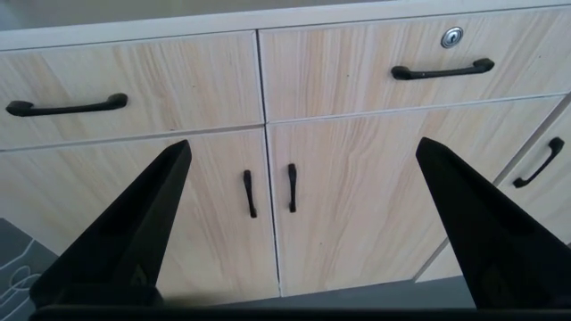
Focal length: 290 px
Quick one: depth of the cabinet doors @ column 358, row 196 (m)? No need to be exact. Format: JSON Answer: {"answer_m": 0.58}
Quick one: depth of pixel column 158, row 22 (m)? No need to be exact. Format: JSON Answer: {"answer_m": 0.28}
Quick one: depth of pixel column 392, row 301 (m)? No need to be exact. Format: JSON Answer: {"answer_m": 1.00}
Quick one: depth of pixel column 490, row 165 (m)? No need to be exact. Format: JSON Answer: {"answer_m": 0.57}
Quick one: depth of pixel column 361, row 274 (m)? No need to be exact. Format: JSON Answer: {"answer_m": 0.96}
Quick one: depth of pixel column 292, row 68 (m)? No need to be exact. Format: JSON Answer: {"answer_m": 0.34}
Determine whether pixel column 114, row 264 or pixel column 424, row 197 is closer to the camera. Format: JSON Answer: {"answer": "pixel column 114, row 264"}
